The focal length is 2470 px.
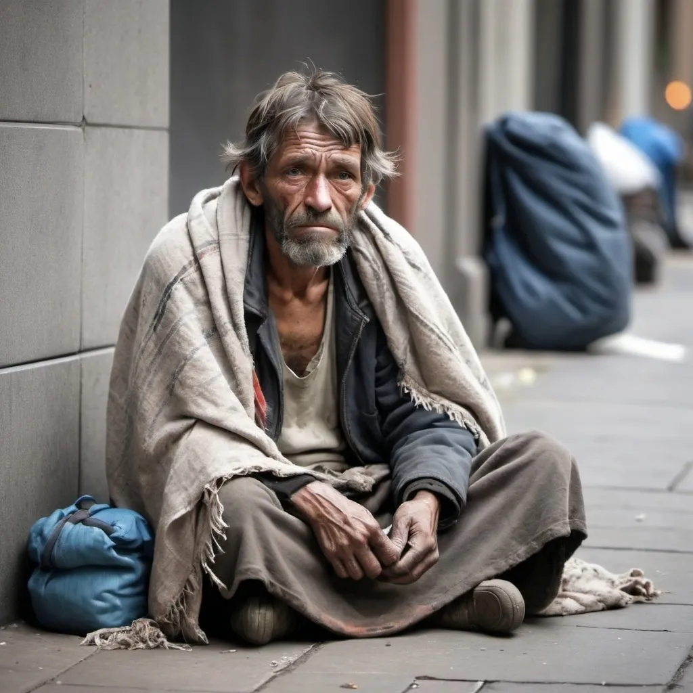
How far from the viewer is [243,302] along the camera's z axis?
273 inches

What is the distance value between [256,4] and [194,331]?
5.34 metres

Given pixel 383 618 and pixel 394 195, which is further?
pixel 394 195

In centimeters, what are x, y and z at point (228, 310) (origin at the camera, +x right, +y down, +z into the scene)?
(-33, -10, 688)

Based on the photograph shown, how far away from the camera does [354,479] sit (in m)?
7.04

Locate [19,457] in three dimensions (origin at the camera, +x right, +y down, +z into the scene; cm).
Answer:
(-93, 32, 701)

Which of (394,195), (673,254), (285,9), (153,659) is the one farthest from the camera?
(673,254)

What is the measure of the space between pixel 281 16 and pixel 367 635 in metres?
6.35

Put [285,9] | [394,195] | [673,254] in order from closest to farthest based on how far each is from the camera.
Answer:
[285,9], [394,195], [673,254]

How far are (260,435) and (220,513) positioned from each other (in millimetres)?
350

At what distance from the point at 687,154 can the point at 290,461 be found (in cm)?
6180

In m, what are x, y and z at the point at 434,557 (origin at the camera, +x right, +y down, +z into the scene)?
(0.24, 0.56, 6.59)

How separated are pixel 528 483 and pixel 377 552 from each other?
0.56 meters

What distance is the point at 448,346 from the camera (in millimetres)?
7329

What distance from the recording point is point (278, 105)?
22.8 feet

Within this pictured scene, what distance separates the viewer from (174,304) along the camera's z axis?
6884 mm

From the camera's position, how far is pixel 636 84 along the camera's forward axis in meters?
30.5

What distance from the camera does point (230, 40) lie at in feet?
37.5

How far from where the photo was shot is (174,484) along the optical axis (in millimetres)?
6579

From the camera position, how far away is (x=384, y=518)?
23.4ft

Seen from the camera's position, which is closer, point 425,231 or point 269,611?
point 269,611

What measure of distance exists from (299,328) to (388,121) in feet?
25.8

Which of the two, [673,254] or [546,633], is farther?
[673,254]
